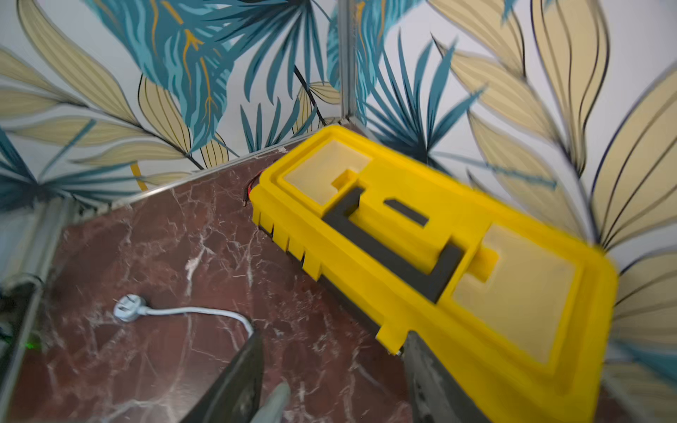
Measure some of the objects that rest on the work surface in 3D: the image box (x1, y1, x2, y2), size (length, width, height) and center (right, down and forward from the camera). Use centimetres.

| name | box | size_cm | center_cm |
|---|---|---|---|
| white power plug | [114, 294, 148, 323] | [4.5, 3.5, 2.0] | [-32.9, 14.7, 37.4] |

